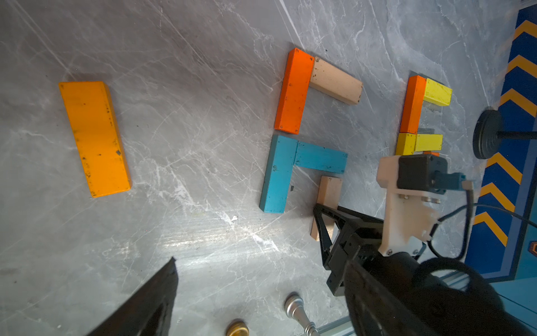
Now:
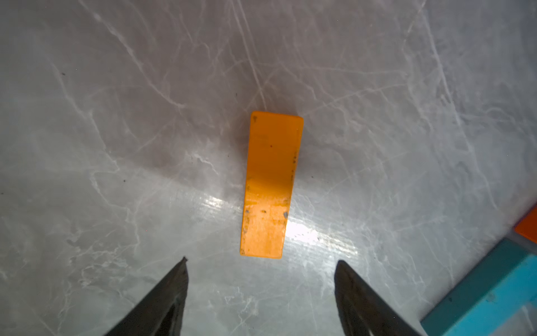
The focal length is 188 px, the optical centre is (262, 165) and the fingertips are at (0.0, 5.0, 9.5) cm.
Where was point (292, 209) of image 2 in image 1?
[131, 153]
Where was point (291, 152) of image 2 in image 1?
[102, 105]
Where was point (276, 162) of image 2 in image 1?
[94, 115]
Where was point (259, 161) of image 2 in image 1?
[79, 117]
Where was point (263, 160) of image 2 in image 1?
[82, 115]
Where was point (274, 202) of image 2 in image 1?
[104, 145]
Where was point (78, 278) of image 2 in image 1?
out of view
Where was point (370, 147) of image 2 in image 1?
[169, 97]
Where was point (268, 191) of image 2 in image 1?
[96, 138]
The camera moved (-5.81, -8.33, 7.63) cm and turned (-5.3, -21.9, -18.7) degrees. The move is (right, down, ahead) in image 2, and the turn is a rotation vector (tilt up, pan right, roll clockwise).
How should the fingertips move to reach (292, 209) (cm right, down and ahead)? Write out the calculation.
Same point in image 1: (131, 153)
Lens distortion: small
With the camera's turn undone = (131, 153) rotated by (5.3, 21.9, 18.7) degrees = (228, 114)
Disparity in y = 114 - 209 = -95 px
Pixels from centre = 114 - 165 = -51 px
Depth = (focal length * move down - pixels from centre * move ahead) / disparity = (188 * (-8.33) - (-51) * 7.63) / (-95) = (-1566.04 - (-389.13)) / (-95) = -1176.91 / (-95) = 12.4 cm
Right of the camera ~ 2.0 cm
Down from the camera ~ 2.7 cm
Offset = (right, down, depth) - fingertips = (2.0, 2.7, 12.4) - (0.0, 5.0, 9.5) = (2.0, -2.3, 2.9) cm
If I closed now, would that point be between the fingertips? no
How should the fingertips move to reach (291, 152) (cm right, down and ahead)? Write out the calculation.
Same point in image 1: (102, 105)
Lens distortion: small
With the camera's turn undone = (102, 105) rotated by (5.3, 21.9, 18.7) degrees = (219, 68)
Disparity in y = 68 - 152 = -84 px
Pixels from centre = 68 - 165 = -97 px
Depth = (focal length * move down - pixels from centre * move ahead) / disparity = (188 * (-8.33) - (-97) * 7.63) / (-84) = (-1566.04 - (-740.11)) / (-84) = -825.93 / (-84) = 9.8 cm
Right of the camera = (x - centre x) * depth / focal length = (291 - 262) * 9.8 / 188 = 1.5 cm
Down from the camera = (y - centre y) * depth / focal length = (152 - 165) * 9.8 / 188 = -0.7 cm
Offset = (right, down, depth) - fingertips = (1.5, -0.7, 9.8) - (0.0, 5.0, 9.5) = (1.5, -5.7, 0.3) cm
If I closed now, would that point be between the fingertips? no
